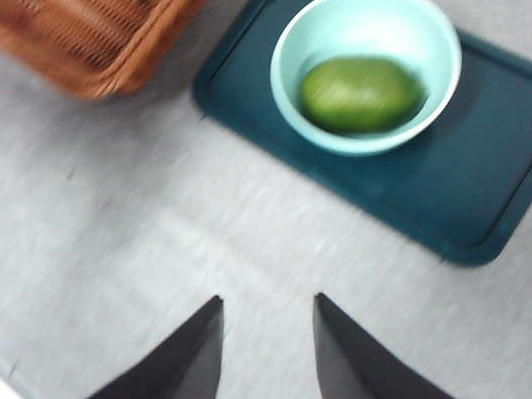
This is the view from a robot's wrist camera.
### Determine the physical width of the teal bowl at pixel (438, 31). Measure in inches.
4.8 inches

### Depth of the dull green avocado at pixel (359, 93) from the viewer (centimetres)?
30.2 centimetres

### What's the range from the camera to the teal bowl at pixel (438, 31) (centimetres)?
30.0 centimetres

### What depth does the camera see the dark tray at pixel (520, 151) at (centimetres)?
32.4 centimetres

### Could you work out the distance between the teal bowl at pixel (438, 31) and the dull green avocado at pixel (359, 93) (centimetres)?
6.6 centimetres

